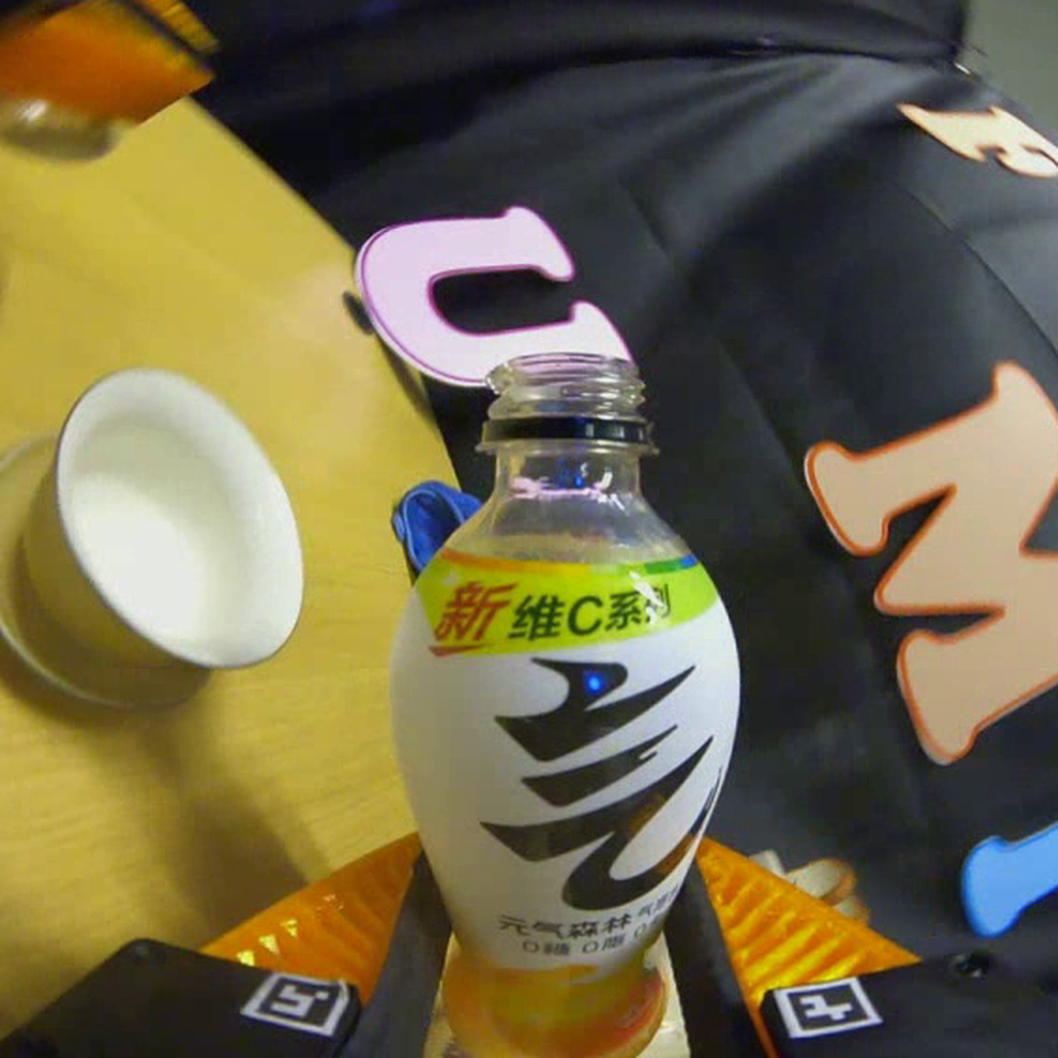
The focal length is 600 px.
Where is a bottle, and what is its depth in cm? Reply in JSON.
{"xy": [564, 641], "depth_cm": 8.1}
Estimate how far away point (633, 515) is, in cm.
9.8
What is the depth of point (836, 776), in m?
0.57
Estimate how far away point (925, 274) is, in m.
0.58
